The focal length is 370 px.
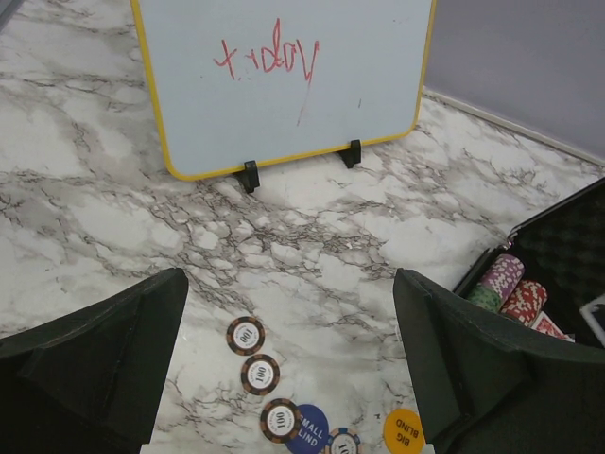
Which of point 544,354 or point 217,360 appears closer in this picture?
point 544,354

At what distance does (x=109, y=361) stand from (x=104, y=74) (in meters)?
0.469

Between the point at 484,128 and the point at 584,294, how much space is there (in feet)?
1.029

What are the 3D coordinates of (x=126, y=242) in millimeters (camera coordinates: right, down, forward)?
(-187, 11, 384)

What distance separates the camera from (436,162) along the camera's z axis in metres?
0.572

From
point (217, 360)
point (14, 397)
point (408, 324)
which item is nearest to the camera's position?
point (14, 397)

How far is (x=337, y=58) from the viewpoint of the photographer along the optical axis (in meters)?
0.425

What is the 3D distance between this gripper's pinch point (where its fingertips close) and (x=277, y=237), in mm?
292

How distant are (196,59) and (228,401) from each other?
332 mm

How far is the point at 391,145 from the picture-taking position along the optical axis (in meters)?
0.556

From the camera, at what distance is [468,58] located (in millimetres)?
585

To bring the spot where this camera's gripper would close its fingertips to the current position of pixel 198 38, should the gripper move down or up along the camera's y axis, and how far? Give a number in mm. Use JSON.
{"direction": "up", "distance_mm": 201}

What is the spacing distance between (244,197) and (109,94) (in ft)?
0.673

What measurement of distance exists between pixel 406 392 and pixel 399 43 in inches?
16.31

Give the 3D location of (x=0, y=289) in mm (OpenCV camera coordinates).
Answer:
(-278, 53, 334)

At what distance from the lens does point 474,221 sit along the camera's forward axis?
1.800 feet

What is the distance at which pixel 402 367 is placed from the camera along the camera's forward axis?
1.398 feet

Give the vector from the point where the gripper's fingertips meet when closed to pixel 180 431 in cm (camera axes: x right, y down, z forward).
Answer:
(-10.8, 16.4, 18.7)

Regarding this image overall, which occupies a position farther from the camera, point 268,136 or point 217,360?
point 268,136

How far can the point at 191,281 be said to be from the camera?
38.9cm

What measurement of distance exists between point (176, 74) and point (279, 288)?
24.3 cm

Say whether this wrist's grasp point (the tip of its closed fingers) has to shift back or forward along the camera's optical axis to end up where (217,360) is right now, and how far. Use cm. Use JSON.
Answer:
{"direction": "forward", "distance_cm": 21.9}

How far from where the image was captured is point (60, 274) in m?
0.354

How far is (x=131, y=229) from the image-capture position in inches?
15.38

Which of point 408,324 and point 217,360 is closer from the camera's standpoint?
point 408,324

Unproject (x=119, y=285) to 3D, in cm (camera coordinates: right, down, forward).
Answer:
(-18.5, 5.3, 36.7)

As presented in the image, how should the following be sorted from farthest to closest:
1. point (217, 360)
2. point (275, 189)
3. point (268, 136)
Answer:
point (275, 189), point (268, 136), point (217, 360)
